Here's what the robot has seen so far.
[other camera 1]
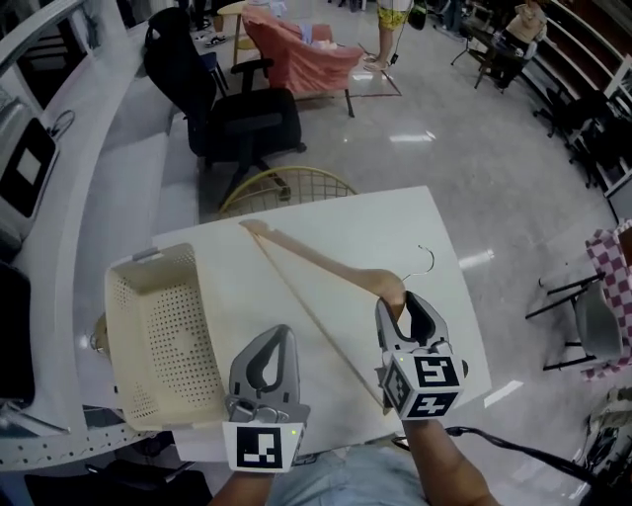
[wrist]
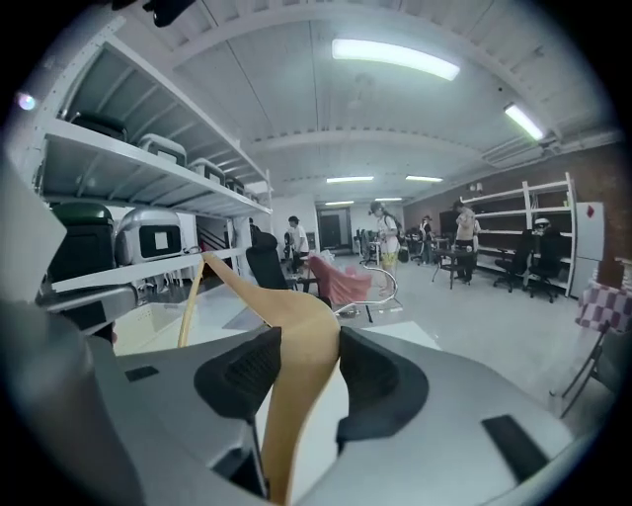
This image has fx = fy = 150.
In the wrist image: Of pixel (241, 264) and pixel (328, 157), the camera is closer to pixel (241, 264).
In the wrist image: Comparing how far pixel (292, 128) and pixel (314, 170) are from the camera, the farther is pixel (314, 170).
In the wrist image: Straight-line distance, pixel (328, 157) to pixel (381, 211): 6 feet.
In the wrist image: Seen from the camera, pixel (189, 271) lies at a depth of 10 feet.
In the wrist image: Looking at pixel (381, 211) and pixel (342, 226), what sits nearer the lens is pixel (381, 211).
